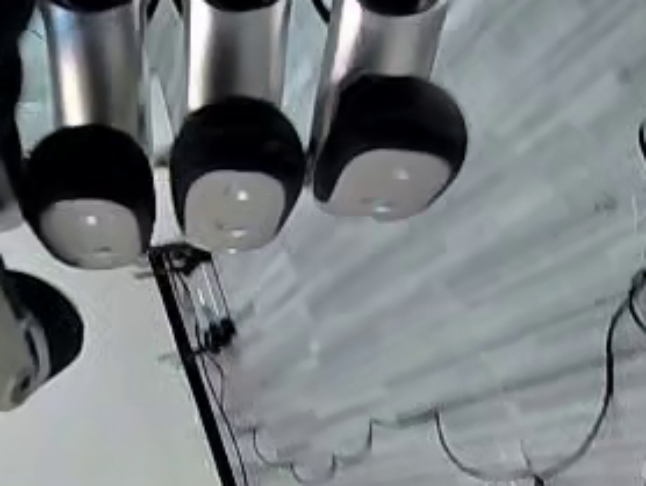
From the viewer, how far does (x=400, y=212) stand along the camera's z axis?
5.15 inches

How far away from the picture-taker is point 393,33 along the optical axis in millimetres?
118

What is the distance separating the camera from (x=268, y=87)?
0.14m

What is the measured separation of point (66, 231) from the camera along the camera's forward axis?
4.54 inches

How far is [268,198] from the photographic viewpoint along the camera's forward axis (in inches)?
5.19

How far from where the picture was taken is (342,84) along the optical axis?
0.405 ft
